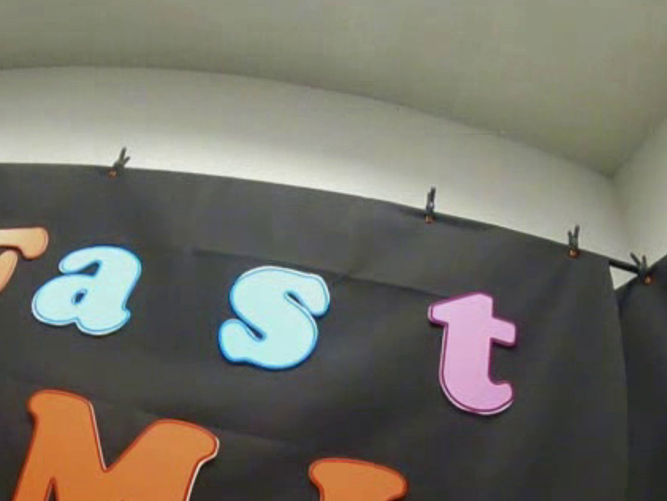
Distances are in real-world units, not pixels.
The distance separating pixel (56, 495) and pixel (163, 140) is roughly 176.6 cm.
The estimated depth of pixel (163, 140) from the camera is 208.0 cm.
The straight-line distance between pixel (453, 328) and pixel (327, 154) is 146.7 cm.
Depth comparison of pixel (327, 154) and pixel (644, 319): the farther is pixel (327, 154).
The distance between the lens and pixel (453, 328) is 87.5 cm.
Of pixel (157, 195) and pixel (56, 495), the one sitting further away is pixel (157, 195).
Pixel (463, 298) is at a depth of 91.8 cm.
